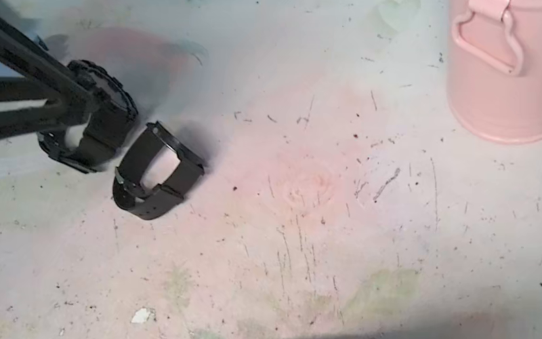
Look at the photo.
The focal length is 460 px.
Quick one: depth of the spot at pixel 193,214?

35.7 centimetres

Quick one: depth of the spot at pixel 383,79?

36.4 centimetres

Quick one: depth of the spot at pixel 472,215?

28.1 centimetres

